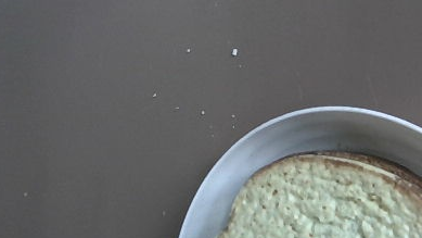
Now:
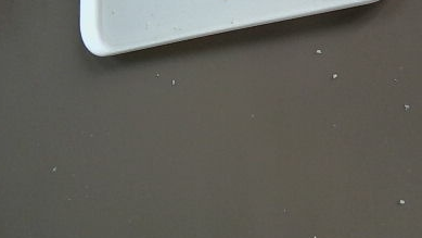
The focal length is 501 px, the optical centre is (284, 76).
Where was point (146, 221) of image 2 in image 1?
[241, 0]
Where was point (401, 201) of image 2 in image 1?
out of view
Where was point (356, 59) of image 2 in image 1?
out of view
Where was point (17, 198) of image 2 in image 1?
[71, 8]
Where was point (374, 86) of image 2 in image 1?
out of view
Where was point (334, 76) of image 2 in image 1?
out of view
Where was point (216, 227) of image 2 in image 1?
out of view
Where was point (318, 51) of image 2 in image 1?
out of view
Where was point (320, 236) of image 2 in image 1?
out of view
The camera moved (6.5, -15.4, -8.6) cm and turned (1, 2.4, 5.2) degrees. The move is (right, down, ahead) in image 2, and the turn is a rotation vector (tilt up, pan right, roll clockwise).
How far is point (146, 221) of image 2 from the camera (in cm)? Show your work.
Same point in image 1: (241, 0)
Lens distortion: small
With the camera's turn undone = (241, 0) rotated by (-1, -2.4, -5.2) degrees = (214, 14)
Shift in y = 14 - 221 = -207 px
Pixels from centre = 14 - 76 = -62 px
Depth = (focal length · move down - pixels from centre · move ahead) / shift = (501 · (-15.4) - (-62) · (-8.6)) / (-207) = (-7715.4 - 533.2) / (-207) = -8248.6 / (-207) = 39.8 cm
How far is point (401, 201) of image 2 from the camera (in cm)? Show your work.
Same point in image 1: out of view, so can't triangulate
Depth by eye ≈ 29.0 cm
